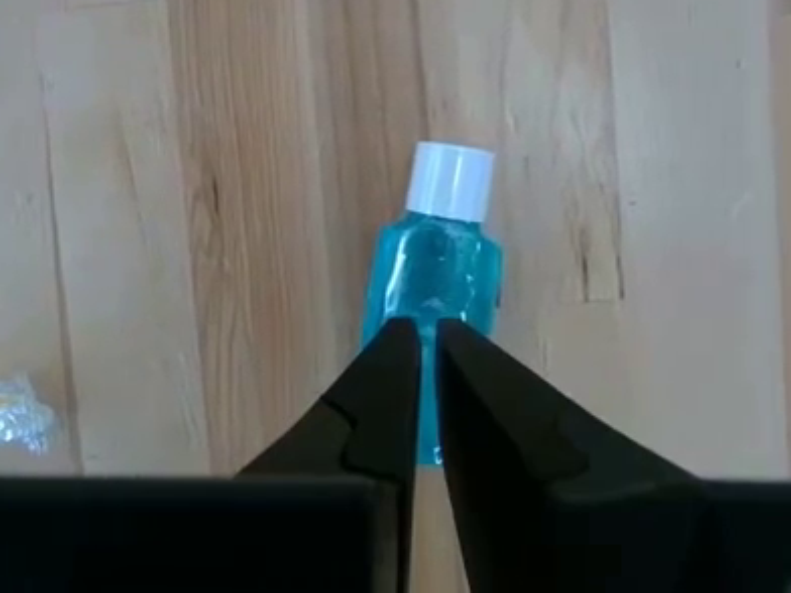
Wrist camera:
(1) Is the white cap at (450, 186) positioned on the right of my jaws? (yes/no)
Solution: yes
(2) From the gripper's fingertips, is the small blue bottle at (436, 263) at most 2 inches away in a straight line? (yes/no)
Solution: no
